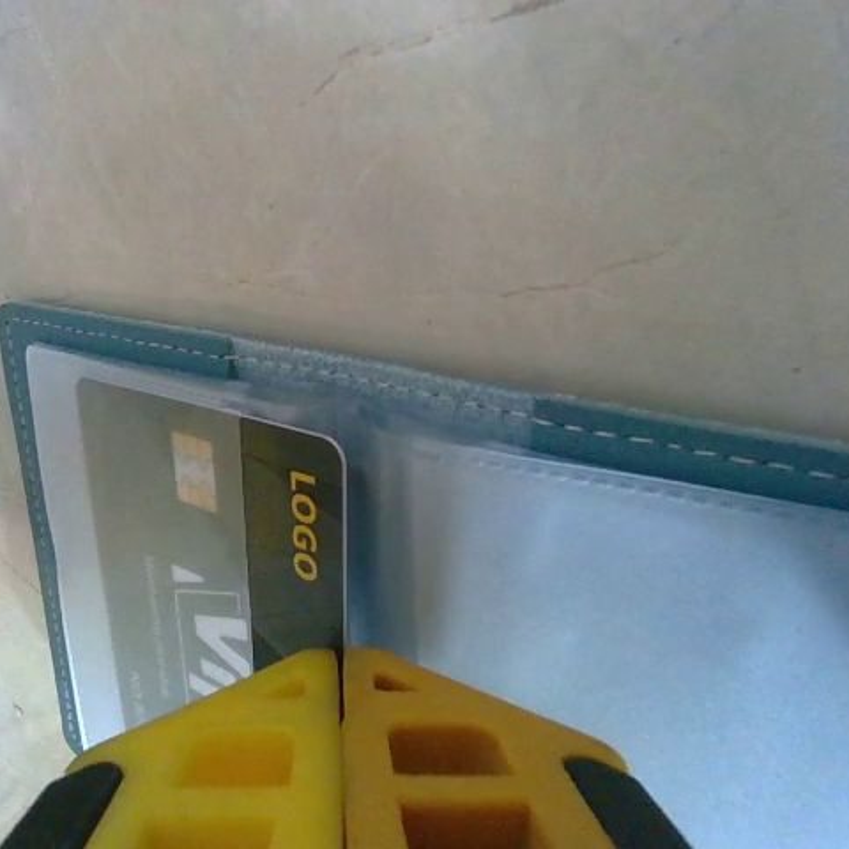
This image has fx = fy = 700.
Q: Could you estimate how far the black credit card at (276, 515) is from the fingertips of the gripper, in centimetres? Reply in plain English.
A: The black credit card at (276, 515) lies roughly 2.5 cm from the fingertips.
